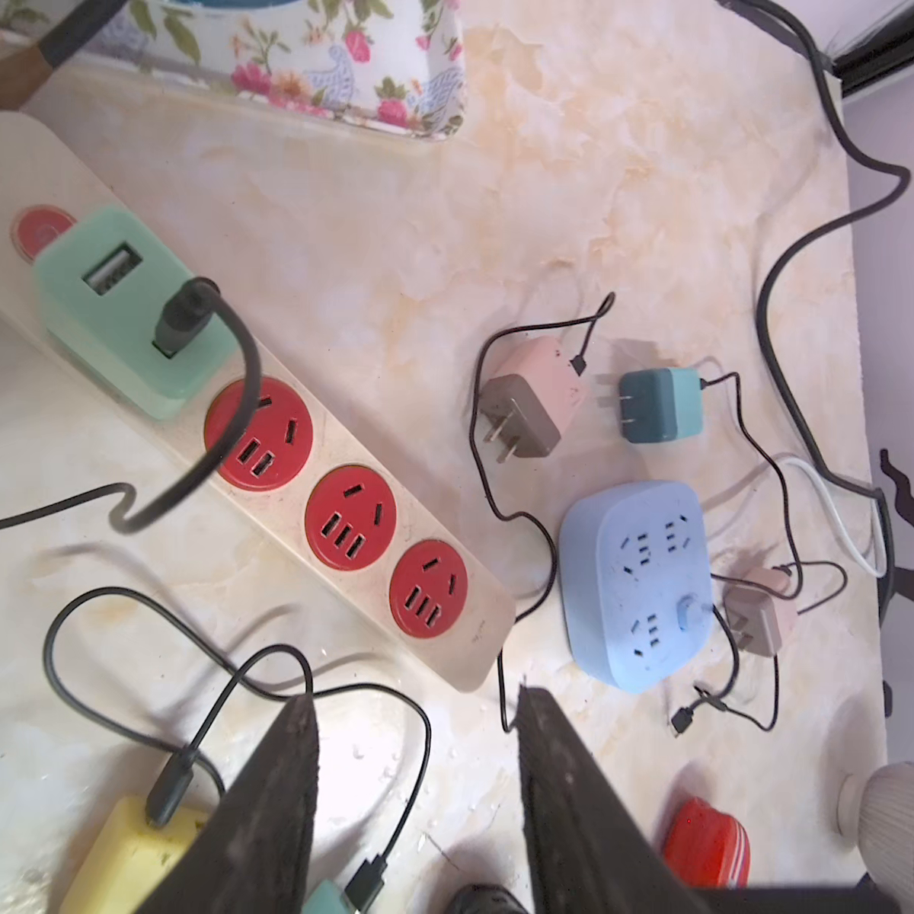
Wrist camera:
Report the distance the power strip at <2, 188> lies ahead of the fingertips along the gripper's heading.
9.6cm
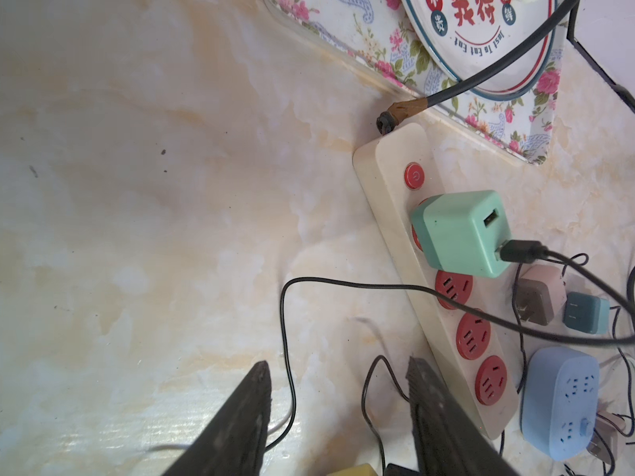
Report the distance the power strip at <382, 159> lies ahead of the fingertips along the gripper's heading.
10.7cm
